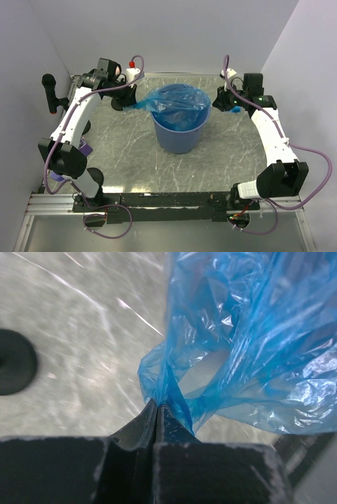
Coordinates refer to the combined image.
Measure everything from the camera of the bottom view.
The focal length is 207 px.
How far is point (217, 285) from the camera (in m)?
0.345
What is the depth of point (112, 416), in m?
0.381
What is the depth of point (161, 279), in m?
0.371
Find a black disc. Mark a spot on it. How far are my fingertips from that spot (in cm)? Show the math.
Where the fingertips would meet: at (159, 404), depth: about 14.9 cm
Black disc: at (13, 362), depth: about 33.0 cm
Ahead = object depth - fingertip depth = 33.0 - 14.9 = 18.1 cm
Right of the fingertips: about -24.4 cm
Down from the fingertips: about -4.5 cm
Total distance = sqrt(ahead^2 + right^2 + down^2) = sqrt(18.1^2 + (-24.4)^2 + (-4.5)^2) = 30.7 cm
